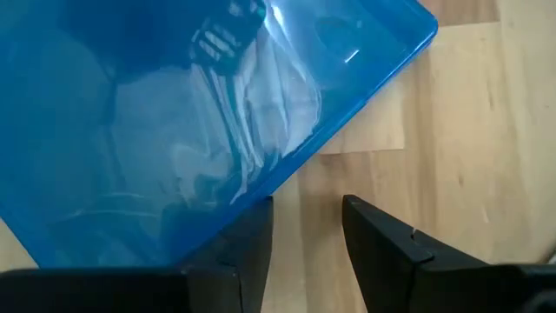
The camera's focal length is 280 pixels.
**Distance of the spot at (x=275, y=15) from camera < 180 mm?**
Yes

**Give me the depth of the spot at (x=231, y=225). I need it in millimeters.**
78 mm

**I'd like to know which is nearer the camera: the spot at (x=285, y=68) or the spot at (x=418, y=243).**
The spot at (x=418, y=243)

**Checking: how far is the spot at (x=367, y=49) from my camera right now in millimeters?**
101 mm

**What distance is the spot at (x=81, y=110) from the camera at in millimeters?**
110 mm

